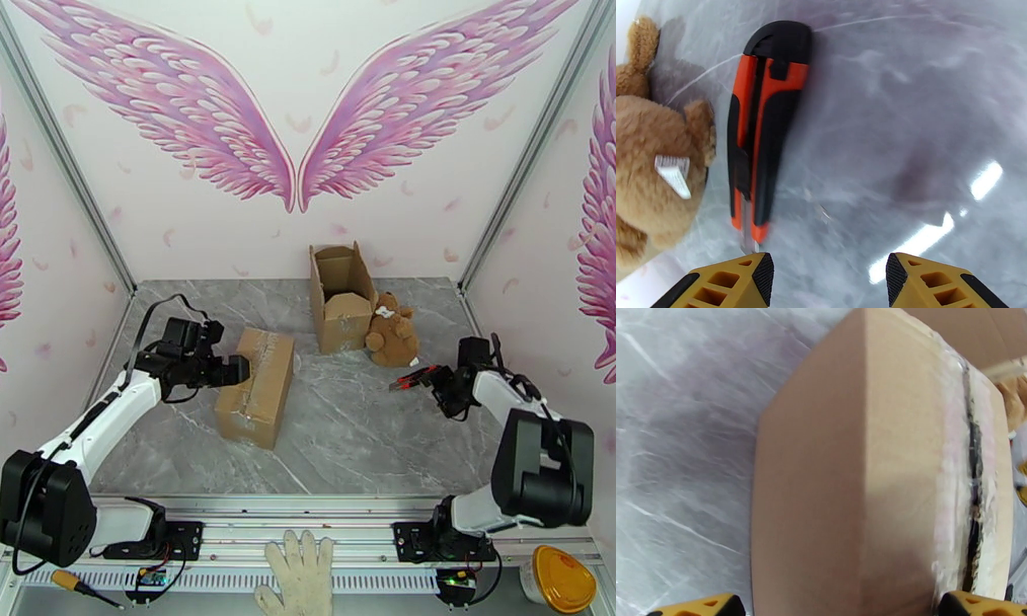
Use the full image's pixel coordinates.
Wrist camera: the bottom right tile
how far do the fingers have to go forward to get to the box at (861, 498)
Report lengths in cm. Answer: 1.2 centimeters
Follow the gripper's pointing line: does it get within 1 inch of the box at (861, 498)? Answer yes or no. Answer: no
